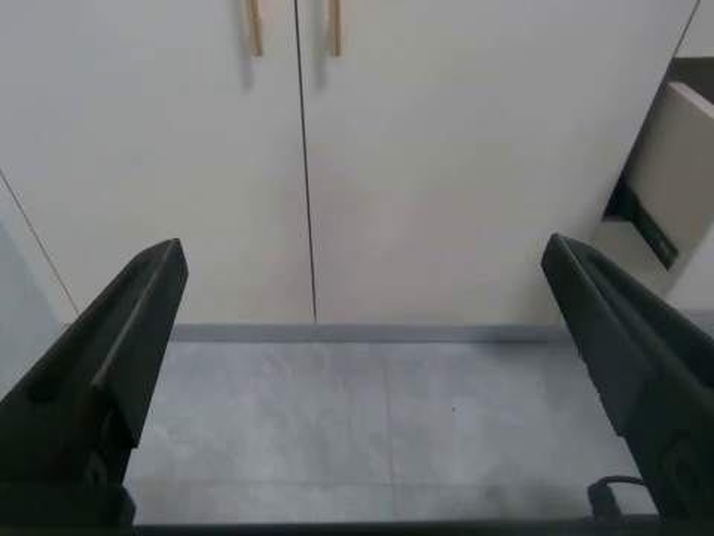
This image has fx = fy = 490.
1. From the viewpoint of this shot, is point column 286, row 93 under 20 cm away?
nope
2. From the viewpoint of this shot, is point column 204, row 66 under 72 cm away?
yep
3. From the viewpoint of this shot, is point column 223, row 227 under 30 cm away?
nope
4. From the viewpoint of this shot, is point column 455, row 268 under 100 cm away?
yep
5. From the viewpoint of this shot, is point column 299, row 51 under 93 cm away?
yep
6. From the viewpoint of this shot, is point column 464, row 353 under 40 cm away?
nope
